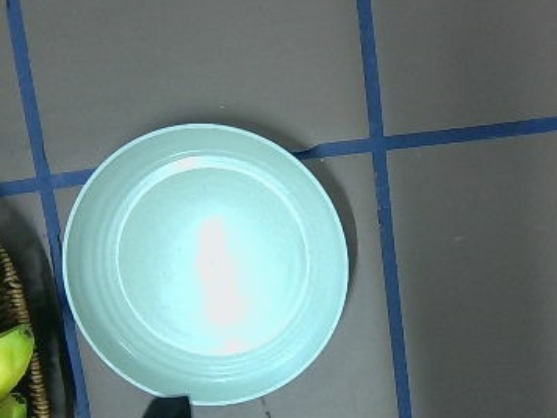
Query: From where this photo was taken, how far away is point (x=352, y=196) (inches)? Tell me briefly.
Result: Point (x=352, y=196) is at a depth of 20.3in.
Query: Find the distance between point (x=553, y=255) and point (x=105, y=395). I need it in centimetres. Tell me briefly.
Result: Straight-line distance, point (x=553, y=255) to point (x=105, y=395): 34.3cm.
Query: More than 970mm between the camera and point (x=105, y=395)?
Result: No.
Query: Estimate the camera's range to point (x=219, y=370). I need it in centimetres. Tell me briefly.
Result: The camera sees point (x=219, y=370) at a depth of 53.1cm.
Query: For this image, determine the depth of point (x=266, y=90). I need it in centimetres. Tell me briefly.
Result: In this image, the depth of point (x=266, y=90) is roughly 51.4cm.
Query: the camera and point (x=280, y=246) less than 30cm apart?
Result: No.
